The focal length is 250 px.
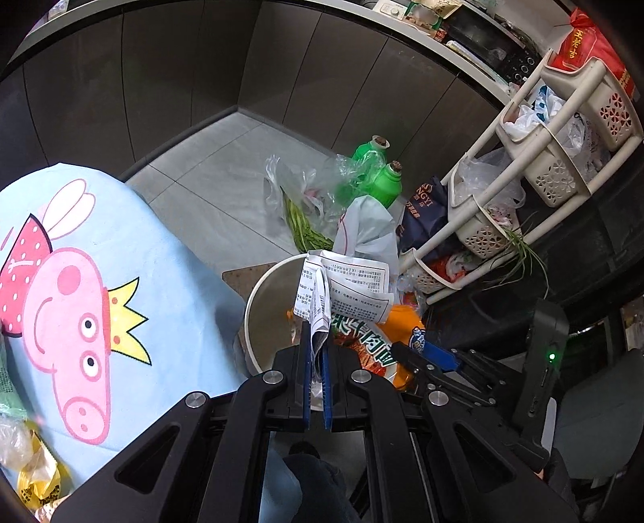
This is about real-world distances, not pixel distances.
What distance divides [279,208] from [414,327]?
74.6 cm

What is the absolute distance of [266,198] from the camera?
0.913 metres

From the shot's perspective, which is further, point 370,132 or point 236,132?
point 236,132

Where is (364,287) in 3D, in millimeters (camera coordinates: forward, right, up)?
(165, 32, -11)

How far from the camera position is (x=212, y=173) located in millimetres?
928

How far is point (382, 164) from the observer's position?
2.403 ft

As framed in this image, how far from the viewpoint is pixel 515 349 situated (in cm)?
46.6

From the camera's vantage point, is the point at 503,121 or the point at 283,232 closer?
the point at 503,121

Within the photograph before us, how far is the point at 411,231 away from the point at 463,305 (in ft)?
1.082

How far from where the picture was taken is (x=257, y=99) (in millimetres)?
1072

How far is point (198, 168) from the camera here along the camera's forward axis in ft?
3.008

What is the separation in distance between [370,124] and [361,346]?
1.062 metres

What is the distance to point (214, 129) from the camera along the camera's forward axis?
1061 mm

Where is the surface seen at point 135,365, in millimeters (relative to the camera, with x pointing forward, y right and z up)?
(124, -120, -64)

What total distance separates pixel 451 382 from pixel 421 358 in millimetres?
38

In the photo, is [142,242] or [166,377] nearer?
[166,377]

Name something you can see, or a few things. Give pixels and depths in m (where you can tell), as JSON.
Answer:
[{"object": "folded printed paper", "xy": [346, 287], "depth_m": 0.161}, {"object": "orange snack bag", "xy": [381, 341], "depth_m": 0.219}, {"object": "yellow wrapper", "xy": [36, 482]}, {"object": "light-blue cartoon-pig tablecloth", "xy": [81, 282]}, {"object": "white round bin", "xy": [258, 298], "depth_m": 0.288}]

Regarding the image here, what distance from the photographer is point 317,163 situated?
45.39 inches
